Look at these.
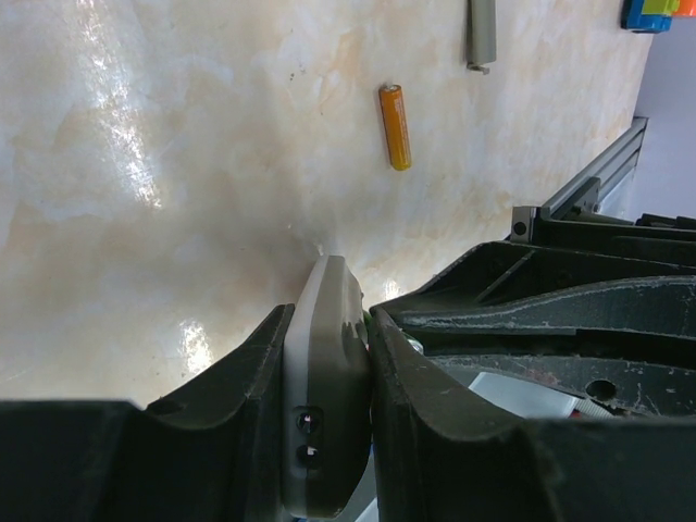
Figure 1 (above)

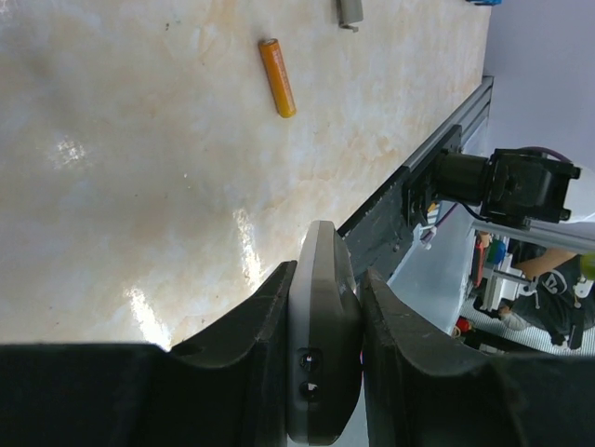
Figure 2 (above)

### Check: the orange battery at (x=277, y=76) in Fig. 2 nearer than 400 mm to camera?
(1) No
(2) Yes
2

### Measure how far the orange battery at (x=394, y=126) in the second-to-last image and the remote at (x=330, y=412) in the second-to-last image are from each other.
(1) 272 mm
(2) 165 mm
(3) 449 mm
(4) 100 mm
2

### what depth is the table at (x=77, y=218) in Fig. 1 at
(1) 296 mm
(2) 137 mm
2

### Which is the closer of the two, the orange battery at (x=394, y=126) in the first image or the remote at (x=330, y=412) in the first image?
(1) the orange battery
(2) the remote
2

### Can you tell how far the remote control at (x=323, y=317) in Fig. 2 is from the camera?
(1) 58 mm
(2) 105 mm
2

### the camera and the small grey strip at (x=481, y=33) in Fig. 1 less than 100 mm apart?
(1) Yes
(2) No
2

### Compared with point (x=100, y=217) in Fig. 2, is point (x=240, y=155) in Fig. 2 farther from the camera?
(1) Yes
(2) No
1

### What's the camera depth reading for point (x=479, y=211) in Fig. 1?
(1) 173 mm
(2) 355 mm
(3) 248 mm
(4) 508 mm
2

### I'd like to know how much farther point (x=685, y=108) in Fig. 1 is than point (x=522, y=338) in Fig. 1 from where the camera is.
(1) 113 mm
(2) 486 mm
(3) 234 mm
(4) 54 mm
2

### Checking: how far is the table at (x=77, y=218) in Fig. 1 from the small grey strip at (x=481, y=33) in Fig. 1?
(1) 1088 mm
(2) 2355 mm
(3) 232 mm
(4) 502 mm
3

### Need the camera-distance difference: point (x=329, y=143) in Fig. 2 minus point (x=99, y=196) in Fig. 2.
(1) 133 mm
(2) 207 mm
1

